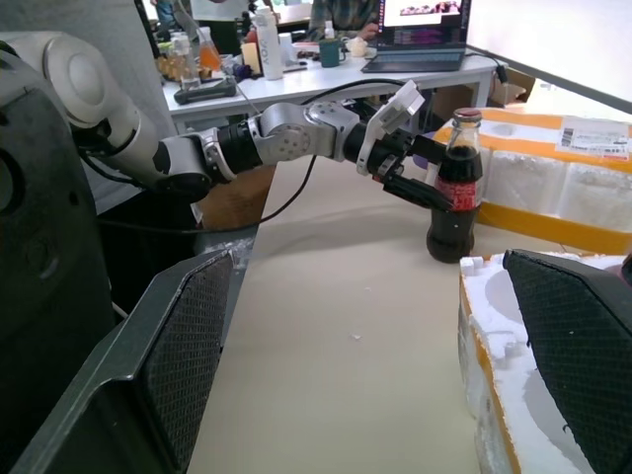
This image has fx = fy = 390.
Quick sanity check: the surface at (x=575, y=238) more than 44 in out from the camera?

no

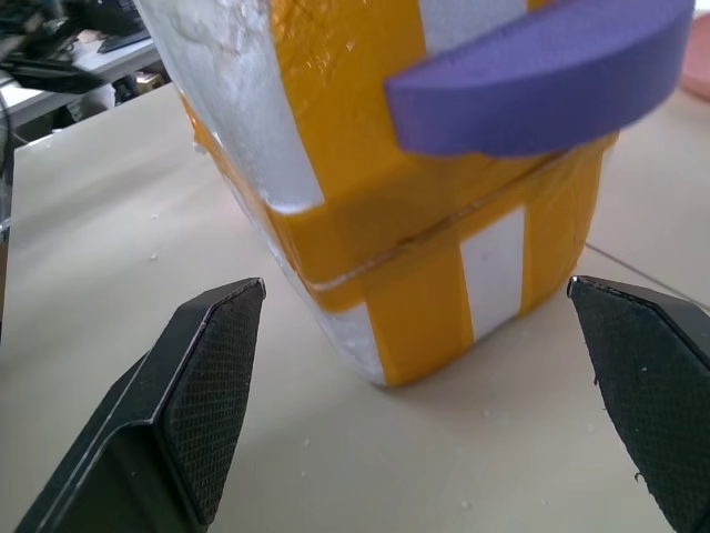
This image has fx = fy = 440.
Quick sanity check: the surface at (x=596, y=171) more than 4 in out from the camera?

yes

